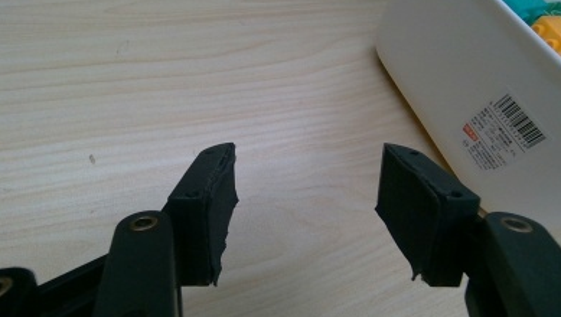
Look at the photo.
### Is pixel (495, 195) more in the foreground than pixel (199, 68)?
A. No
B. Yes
B. Yes

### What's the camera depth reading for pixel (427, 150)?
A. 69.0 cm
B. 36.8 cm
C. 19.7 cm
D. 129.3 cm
C. 19.7 cm

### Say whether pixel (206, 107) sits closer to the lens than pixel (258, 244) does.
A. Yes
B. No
B. No

